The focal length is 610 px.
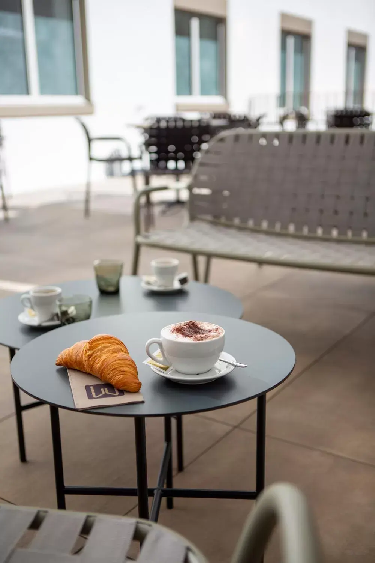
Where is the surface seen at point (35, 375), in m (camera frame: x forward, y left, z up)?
(1.05, 0.26, -0.16)

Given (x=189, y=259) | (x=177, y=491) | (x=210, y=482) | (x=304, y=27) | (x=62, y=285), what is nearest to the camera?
(x=177, y=491)

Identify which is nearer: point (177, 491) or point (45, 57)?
point (177, 491)

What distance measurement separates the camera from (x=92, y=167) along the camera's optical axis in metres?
7.75

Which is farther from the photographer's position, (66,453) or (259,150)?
(259,150)

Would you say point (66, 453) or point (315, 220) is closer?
point (66, 453)

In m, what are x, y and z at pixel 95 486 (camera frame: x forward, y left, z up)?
(1.29, 0.20, -0.44)

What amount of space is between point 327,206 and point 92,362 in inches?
67.5

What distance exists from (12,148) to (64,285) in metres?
5.36

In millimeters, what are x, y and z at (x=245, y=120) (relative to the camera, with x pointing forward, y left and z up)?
(5500, -525, 1457)

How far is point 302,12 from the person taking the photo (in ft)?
35.9

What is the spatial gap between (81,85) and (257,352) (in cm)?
687

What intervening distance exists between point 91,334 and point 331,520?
65 centimetres

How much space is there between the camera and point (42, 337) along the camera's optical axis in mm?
1245

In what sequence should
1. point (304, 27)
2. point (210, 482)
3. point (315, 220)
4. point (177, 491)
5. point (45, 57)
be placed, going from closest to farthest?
point (177, 491), point (210, 482), point (315, 220), point (45, 57), point (304, 27)

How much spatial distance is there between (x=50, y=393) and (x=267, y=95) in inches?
401

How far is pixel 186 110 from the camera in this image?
29.7ft

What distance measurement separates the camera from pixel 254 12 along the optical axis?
9727 mm

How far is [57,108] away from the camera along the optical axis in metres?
7.00

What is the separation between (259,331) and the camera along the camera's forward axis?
1.26 meters

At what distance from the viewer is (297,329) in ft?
8.11

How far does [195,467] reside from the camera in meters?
1.53

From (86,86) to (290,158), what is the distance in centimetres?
538
